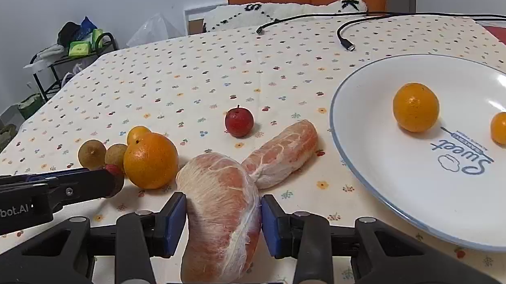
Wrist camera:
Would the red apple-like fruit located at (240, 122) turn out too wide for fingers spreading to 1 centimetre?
yes

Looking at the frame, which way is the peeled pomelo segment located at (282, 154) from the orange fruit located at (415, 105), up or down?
down

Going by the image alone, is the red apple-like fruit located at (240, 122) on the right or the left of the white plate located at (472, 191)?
left

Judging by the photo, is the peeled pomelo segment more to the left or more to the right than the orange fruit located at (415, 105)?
left

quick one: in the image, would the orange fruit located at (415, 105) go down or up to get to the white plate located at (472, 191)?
down

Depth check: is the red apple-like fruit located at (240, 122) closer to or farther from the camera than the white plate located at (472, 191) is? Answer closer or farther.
farther

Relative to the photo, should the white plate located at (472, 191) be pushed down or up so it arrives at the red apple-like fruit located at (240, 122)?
up

